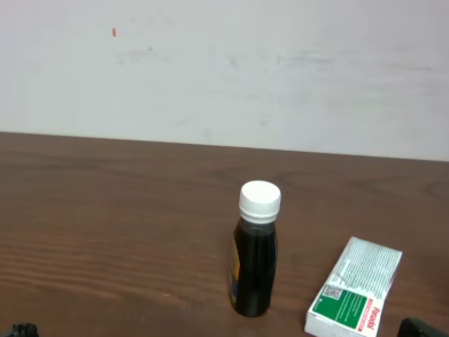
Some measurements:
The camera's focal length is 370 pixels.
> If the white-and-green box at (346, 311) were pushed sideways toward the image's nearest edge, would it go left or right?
Right
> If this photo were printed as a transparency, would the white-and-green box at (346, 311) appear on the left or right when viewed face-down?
Left
